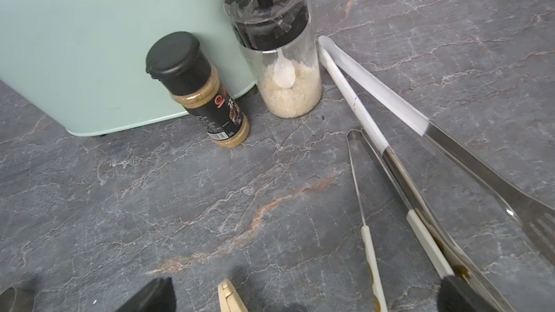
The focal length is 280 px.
The mint-green toaster seen at (56, 10) lies roughly twenty-four centimetres from the fingertips.
The arm's lateral step to align the jaws with the spice jar seen at (177, 65) is nine centimetres to the left.
The spice jar seen at (177, 65) has a depth from the camera of nineteen centimetres.
For the arm to point straight at the spice jar seen at (177, 65), its up/down shift in the gripper's own frame is four centimetres up.
